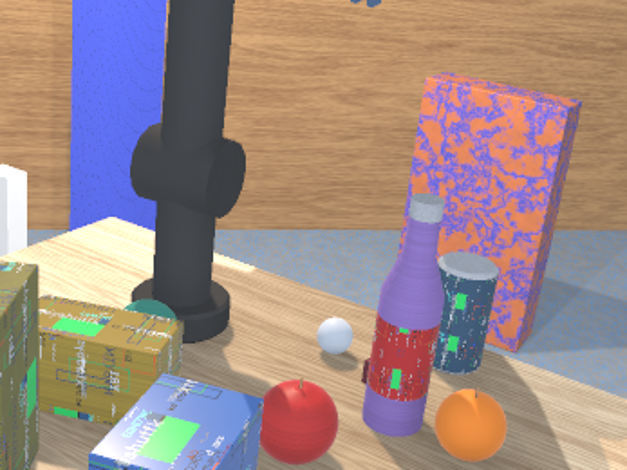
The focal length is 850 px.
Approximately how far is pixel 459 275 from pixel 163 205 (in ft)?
1.049

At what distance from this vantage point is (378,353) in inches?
31.29

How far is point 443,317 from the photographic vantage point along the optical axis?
0.908m

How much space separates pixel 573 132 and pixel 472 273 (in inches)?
80.81

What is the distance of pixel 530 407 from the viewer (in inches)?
34.82

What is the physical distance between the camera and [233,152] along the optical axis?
893mm

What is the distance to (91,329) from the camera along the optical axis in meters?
0.775

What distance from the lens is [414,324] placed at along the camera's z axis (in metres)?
0.767

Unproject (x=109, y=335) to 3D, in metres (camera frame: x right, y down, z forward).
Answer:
(-0.182, 0.089, 0.769)

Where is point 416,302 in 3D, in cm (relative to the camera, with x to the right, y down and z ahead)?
(9.2, 6.1, 76.1)

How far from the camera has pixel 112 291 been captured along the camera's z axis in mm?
1026

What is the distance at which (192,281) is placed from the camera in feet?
3.038

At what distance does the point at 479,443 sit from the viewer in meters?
0.758

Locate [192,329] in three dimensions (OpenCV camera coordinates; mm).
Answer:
(-130, 102, 923)
